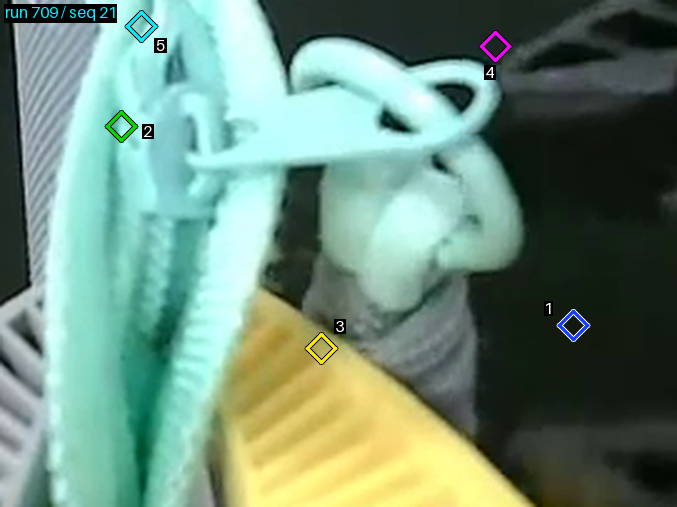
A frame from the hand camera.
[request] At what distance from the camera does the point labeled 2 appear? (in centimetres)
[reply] Seen from the camera, the point labeled 2 lies at a depth of 11.2 cm.
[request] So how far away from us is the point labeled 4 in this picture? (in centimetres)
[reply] The z-distance from the camera to the point labeled 4 is 43.9 cm.
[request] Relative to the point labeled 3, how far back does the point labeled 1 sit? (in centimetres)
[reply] The point labeled 1 is farther from the camera than the point labeled 3 by 23.6 cm.
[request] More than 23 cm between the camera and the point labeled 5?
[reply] nope
